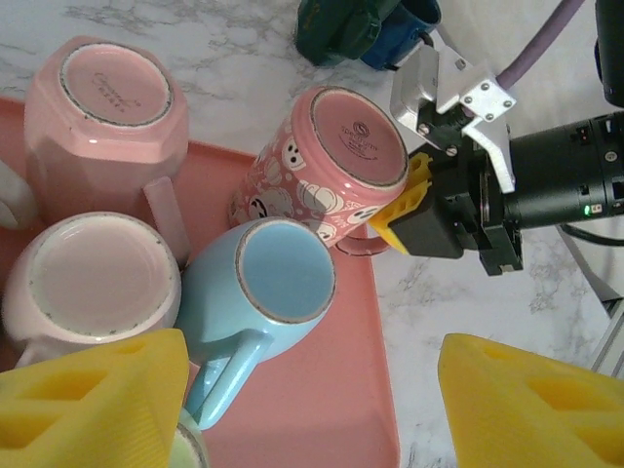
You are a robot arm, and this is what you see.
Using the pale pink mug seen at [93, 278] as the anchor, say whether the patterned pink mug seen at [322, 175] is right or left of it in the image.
right
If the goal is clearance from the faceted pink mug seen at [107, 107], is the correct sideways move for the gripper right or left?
right
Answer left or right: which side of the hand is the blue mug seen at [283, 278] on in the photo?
left
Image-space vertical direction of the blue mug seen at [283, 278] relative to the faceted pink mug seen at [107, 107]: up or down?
down
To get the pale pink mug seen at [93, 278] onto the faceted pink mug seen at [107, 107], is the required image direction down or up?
up
